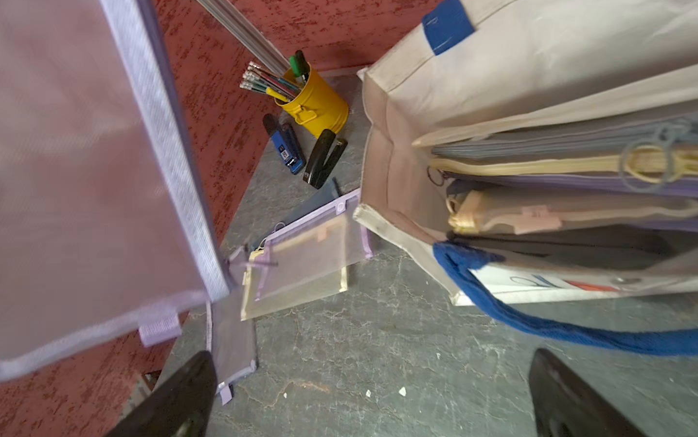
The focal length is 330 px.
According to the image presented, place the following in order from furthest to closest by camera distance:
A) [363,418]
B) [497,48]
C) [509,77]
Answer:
[363,418] → [509,77] → [497,48]

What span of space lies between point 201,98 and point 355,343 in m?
0.588

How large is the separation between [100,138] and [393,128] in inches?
8.47

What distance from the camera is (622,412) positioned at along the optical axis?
0.942 feet

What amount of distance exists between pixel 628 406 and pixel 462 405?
0.482 feet

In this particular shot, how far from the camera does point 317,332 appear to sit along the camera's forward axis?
514 millimetres

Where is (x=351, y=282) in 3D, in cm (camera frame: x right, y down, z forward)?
(0.5, 8.7, 50.8)

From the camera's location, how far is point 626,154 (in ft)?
0.523

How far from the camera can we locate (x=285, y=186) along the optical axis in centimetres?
69.2

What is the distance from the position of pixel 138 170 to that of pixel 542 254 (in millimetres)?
201

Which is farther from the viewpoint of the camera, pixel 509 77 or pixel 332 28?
pixel 332 28

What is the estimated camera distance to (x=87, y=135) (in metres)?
0.129

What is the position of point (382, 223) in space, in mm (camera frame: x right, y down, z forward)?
(24, 2, 231)

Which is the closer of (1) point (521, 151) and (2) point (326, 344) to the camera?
(1) point (521, 151)

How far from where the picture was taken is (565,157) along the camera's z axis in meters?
0.200

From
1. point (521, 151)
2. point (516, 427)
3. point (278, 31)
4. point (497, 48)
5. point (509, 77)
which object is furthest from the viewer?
point (278, 31)

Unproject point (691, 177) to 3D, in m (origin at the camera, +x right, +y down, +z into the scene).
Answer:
(0.159, -0.018, 0.142)

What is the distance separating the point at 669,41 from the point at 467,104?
6.23 inches

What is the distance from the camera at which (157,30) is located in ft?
0.379

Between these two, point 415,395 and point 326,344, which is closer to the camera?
point 415,395

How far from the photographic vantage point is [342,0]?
1.819 ft

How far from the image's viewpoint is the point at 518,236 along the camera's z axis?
0.185 metres

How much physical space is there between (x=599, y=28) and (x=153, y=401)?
1.165 feet
